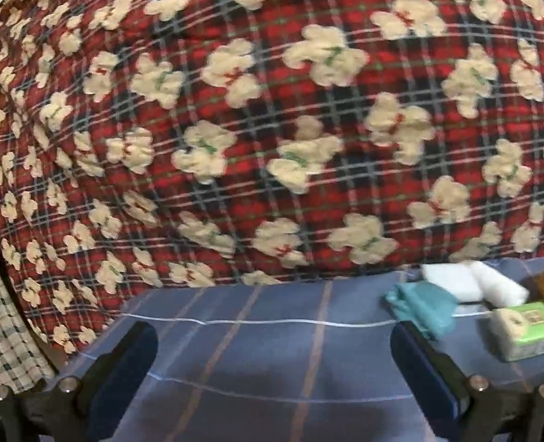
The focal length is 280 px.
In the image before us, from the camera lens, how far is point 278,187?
300 mm

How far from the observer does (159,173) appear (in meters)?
0.322

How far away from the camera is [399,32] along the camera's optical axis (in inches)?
8.40

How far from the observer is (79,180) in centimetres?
38.6

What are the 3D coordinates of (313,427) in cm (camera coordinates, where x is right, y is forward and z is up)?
(2.9, 15.3, -14.0)

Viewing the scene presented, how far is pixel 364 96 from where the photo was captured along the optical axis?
24.6cm

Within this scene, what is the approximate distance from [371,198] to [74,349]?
72.0 cm

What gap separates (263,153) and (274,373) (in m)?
0.215

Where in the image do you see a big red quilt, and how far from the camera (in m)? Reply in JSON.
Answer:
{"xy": [281, 104], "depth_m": 0.266}

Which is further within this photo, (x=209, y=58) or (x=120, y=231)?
(x=120, y=231)

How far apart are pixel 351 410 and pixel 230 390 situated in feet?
0.330

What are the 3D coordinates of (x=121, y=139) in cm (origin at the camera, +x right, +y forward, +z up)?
(-19.3, 31.5, 10.9)

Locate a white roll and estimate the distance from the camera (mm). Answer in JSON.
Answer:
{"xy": [501, 281], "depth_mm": 212}

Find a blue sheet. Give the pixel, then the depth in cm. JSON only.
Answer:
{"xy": [235, 412], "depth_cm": 17.7}

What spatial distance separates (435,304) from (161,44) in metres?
0.402

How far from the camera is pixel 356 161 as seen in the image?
0.904ft

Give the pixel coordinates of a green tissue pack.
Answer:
(529, 330)

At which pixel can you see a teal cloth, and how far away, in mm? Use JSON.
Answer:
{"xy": [421, 304], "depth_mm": 224}

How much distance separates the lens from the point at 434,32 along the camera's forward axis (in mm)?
203

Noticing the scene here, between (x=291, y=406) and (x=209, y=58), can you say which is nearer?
(x=291, y=406)

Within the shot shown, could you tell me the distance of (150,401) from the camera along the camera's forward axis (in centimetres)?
19.1

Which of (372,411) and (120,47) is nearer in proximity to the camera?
(372,411)
